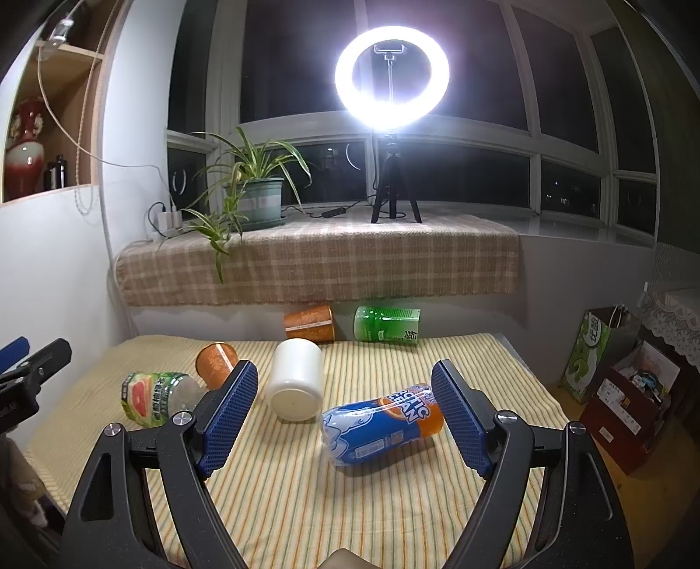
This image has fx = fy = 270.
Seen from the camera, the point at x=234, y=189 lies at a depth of 0.44 metres.
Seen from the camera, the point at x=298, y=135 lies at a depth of 1.05 metres.
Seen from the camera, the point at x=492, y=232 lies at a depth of 0.46 metres.
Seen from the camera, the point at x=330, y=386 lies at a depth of 0.37 metres.
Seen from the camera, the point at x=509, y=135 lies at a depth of 1.01 metres.
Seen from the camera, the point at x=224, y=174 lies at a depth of 1.08 metres.
